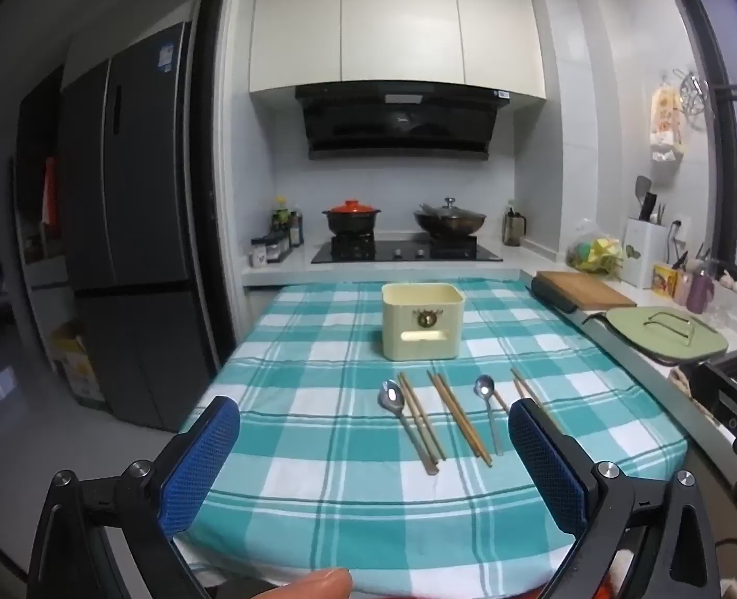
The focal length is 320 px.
Seen from the camera, point <386, 37> lies at a depth of 38.1 inches.
In this image, the depth of point <584, 225> is roughly 42.1 inches.
Out of point <359, 127> and point <352, 523>, closest to the camera is point <352, 523>.
A string stretched from point <584, 225> to point <399, 470> would measure 47.6 inches.
The range from the camera to point <399, 470> is 14.7 inches.
